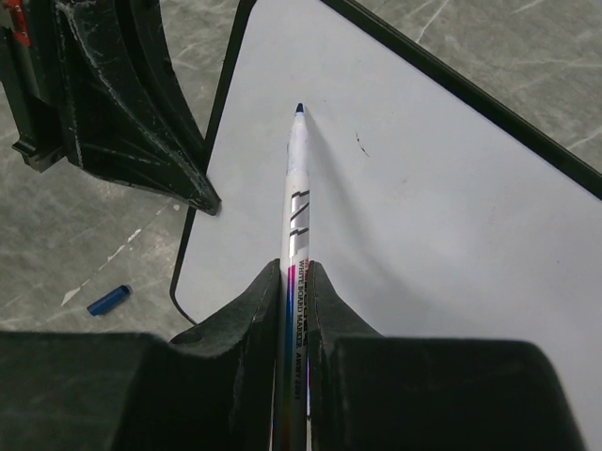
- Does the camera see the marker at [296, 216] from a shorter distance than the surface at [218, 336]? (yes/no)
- No
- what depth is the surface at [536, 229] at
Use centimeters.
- The depth is 14.4 centimeters.
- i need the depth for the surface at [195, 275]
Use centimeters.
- The camera is 28.7 centimeters from the surface at [195, 275].
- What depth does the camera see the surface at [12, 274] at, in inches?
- 14.7 inches or so.
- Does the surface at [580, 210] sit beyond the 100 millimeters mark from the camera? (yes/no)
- Yes
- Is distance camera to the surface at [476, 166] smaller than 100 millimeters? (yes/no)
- No
